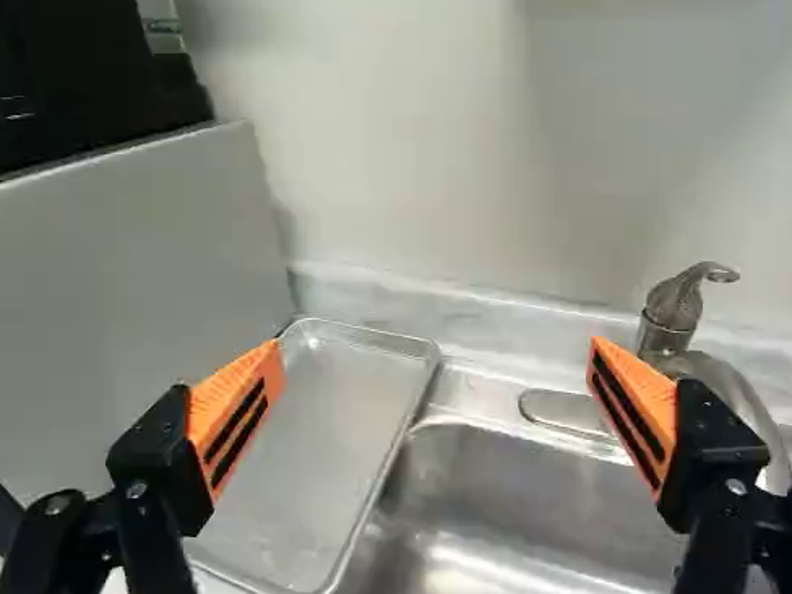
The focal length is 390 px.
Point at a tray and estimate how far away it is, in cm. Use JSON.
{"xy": [296, 503], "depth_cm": 38.4}
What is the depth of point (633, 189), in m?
0.438
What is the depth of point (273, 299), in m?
0.546
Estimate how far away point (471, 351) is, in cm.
57.0
